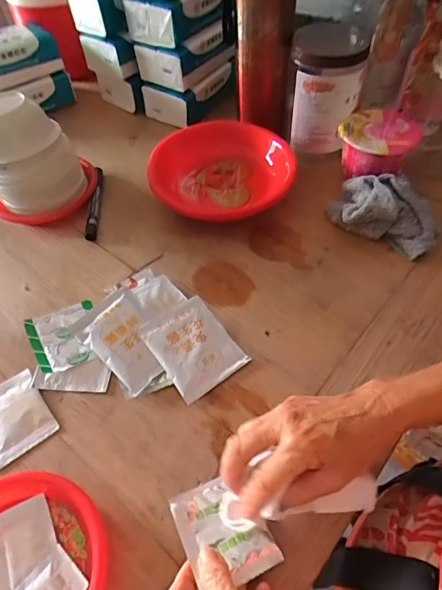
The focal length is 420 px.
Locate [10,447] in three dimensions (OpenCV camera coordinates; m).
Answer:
(-0.195, 0.141, 0.385)

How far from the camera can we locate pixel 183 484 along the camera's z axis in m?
0.366

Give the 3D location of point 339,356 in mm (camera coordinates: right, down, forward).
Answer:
(122, 64, 430)

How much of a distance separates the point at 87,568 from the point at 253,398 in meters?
0.196

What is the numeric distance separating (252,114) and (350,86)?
16.6 cm

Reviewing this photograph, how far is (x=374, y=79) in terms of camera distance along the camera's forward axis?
62.1cm

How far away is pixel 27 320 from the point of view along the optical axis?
453 mm

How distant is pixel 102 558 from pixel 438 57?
0.622 metres

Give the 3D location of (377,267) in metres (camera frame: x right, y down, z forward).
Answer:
(0.186, -0.033, 0.494)

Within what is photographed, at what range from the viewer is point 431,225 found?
1.647 feet

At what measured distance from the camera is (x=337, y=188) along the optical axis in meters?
0.579

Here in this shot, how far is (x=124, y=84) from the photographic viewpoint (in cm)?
66.6

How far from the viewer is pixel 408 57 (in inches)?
22.26

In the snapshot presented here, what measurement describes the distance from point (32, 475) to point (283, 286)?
0.316 m

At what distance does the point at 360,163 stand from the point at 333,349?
9.96 inches

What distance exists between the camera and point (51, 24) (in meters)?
0.671

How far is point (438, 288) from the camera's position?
473 mm

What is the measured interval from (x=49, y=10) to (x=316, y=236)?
556mm

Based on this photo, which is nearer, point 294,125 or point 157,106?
point 294,125

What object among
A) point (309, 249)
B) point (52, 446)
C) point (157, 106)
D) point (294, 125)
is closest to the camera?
point (52, 446)

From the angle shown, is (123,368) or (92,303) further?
(92,303)

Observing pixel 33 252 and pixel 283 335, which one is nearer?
pixel 283 335

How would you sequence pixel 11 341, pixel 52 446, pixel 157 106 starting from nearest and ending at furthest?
pixel 52 446 → pixel 11 341 → pixel 157 106
